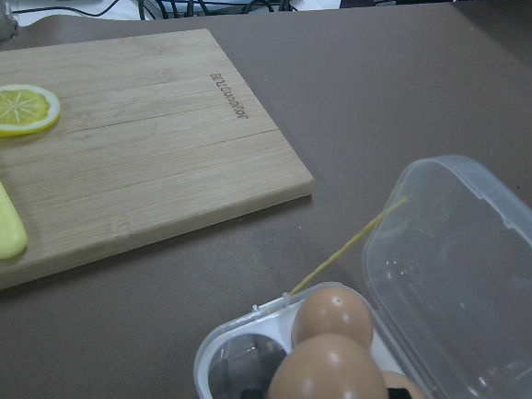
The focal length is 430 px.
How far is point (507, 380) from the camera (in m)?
0.224
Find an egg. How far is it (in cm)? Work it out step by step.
Location: (334, 309)
Edge pixels: (295, 315), (371, 318)
Apparent size = sqrt((371 - 295)**2 + (318 - 315)**2) = 76 px
Real size ~ 3.8 cm
Depth = focal length * real size / apparent size = 430 * 3.8 / 76 = 21.5 cm
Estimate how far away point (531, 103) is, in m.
0.490
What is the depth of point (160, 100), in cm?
36.7
